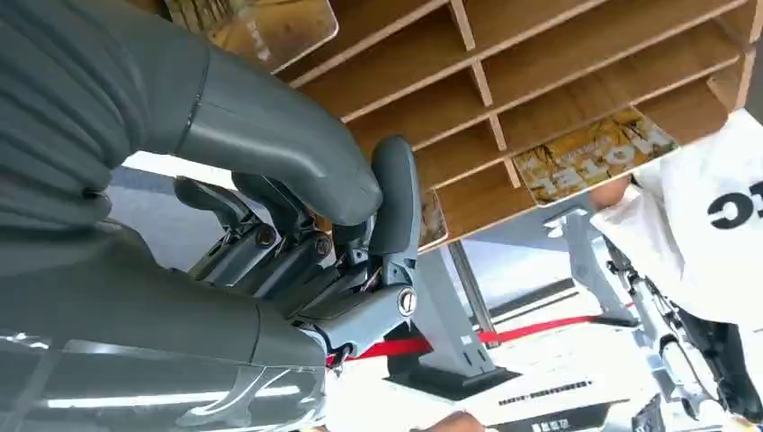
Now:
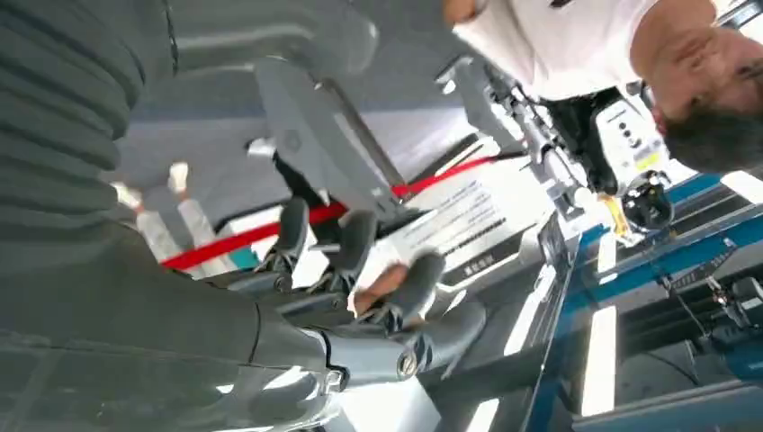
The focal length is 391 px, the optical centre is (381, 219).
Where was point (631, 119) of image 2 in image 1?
out of view
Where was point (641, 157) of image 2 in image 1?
out of view
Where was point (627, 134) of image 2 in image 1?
out of view
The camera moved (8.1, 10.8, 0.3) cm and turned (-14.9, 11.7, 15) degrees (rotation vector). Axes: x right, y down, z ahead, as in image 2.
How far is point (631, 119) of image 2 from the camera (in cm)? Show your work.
Match in image 1: out of view, so can't triangulate
Depth ≈ 173.3 cm
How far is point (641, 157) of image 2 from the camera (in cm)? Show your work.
Match in image 1: out of view, so can't triangulate
Depth ≈ 173.4 cm
